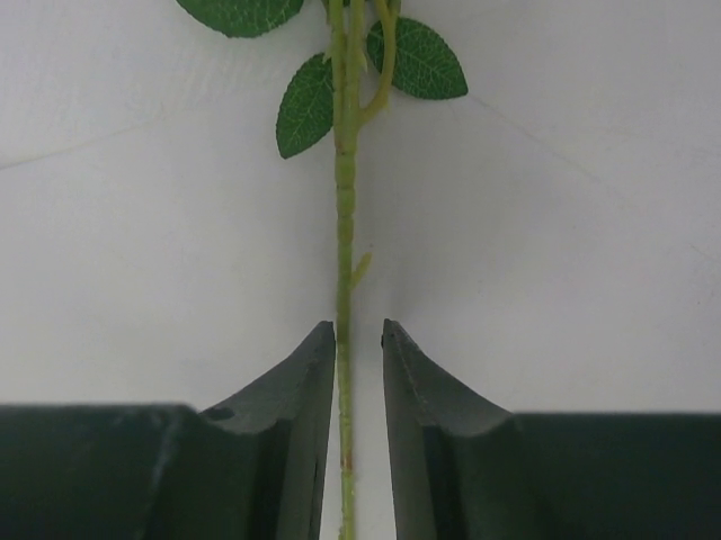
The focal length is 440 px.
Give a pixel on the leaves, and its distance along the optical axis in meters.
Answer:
(423, 62), 0.127 meters

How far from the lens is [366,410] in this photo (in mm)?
167

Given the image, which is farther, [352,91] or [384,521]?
[384,521]

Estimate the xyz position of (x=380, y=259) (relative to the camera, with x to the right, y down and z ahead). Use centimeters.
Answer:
(0.6, -0.6, 14.9)

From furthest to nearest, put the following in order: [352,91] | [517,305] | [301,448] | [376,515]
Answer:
[376,515] > [517,305] > [352,91] > [301,448]

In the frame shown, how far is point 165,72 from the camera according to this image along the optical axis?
136mm

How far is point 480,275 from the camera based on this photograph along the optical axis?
14.9cm

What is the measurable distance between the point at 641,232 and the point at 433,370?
0.09m

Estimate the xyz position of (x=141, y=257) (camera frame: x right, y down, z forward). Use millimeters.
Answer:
(-78, -7, 155)

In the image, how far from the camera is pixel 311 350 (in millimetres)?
110

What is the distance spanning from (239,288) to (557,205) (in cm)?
11.0

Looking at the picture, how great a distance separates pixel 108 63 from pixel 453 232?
0.399ft

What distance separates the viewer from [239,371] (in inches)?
6.53

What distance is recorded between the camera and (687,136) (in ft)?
0.43

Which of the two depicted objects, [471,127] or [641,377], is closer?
[471,127]

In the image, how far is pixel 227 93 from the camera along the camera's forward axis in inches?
5.38

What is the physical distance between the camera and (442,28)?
127mm

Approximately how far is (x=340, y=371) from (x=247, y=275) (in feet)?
0.16
